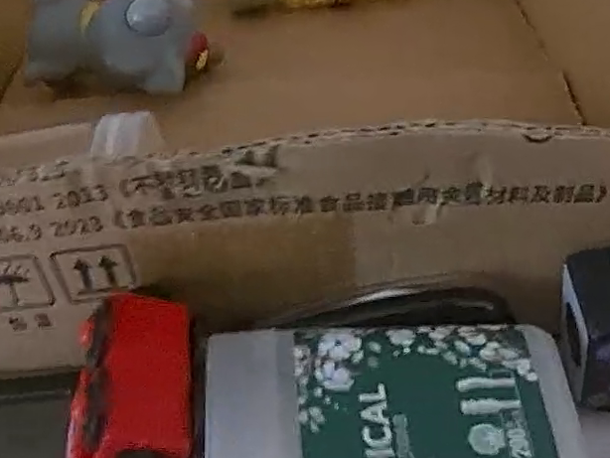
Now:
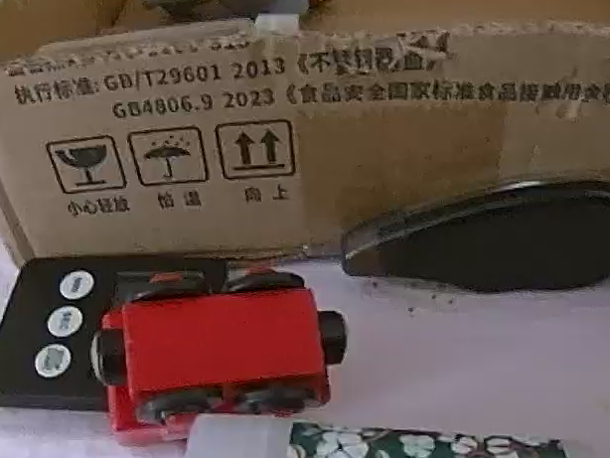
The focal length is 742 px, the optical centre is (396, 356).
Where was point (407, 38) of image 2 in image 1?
[233, 154]
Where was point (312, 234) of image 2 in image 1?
hidden
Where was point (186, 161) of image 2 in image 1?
[29, 287]
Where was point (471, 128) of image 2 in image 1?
[318, 240]
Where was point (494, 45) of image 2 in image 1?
[330, 155]
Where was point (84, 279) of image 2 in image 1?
out of view
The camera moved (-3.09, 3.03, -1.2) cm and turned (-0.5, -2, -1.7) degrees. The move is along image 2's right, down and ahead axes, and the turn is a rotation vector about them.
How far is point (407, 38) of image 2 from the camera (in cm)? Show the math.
Same point in image 1: (233, 154)
Lens distortion: too large to triangulate
Estimated depth: about 16.5 cm
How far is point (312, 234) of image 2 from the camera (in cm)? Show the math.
Same point in image 1: hidden, so can't triangulate
Estimated depth: about 21.3 cm
